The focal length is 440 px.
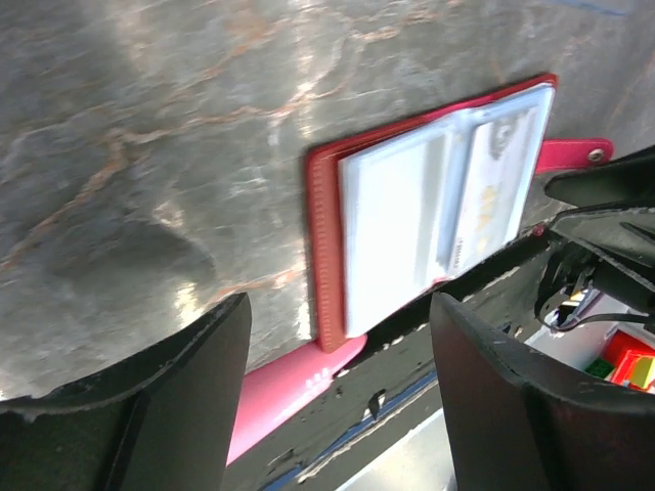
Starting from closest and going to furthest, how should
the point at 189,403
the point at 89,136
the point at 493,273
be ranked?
the point at 189,403, the point at 89,136, the point at 493,273

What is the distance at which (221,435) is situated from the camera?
4.44 inches

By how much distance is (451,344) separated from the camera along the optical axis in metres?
0.119

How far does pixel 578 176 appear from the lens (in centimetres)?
27.1

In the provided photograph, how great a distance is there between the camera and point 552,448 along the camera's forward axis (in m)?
0.062

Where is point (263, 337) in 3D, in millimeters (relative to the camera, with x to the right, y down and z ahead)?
(-27, 39, 189)

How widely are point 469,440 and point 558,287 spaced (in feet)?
1.065

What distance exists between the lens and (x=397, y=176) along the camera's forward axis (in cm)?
17.9

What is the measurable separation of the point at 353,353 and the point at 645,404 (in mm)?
175

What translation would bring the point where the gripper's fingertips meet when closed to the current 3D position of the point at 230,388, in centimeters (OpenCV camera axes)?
(-3.1, 2.0, -2.8)

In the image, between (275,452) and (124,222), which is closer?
(124,222)

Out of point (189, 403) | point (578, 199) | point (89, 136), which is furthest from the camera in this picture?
point (578, 199)

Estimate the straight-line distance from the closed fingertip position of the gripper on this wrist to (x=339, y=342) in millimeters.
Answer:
71

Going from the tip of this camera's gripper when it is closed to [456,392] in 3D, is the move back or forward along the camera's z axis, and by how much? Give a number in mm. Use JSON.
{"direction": "back", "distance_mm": 35}

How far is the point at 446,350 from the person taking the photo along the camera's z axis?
124 millimetres

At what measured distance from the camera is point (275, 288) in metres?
0.179

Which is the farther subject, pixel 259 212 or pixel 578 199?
pixel 578 199

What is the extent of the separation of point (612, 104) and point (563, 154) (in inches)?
2.95

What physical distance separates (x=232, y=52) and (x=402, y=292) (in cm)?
14.0

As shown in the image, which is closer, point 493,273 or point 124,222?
point 124,222

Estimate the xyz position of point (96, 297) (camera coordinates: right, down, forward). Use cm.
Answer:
(-6.9, 1.5, 13.4)

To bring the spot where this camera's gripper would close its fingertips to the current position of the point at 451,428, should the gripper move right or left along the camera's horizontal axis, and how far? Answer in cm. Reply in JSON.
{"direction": "right", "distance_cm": 3.0}

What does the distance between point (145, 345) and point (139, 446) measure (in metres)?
0.091

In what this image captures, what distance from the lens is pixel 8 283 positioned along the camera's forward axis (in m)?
0.118

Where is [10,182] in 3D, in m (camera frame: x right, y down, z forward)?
(-0.075, -0.015, 0.107)

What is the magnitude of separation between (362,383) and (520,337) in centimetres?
20.8

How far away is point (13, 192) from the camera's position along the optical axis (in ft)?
0.357
